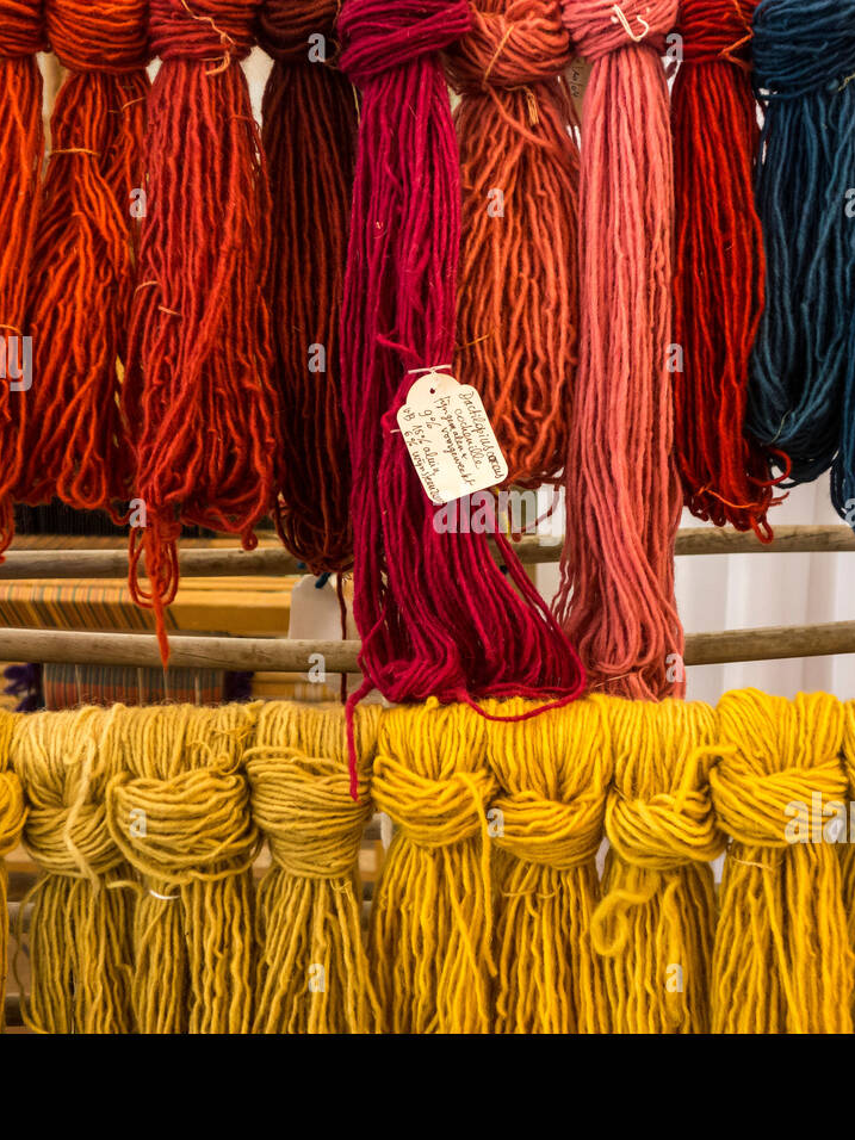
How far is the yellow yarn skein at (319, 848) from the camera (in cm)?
89.3
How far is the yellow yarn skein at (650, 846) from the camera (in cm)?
88.6
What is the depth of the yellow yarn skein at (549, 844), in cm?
89.4
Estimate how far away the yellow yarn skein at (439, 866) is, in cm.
88.3
